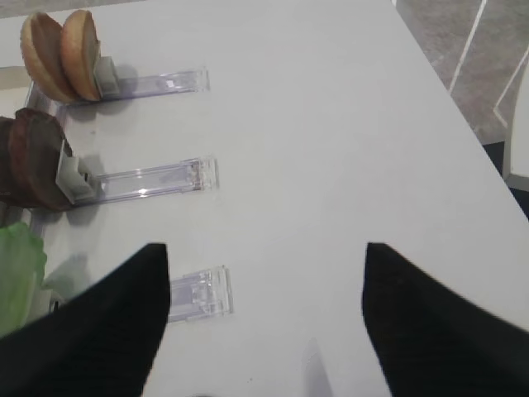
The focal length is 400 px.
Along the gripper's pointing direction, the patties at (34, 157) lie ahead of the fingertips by 21.7 centimetres.
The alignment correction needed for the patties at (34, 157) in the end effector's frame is 19.0 centimetres left and 3.3 centimetres down.
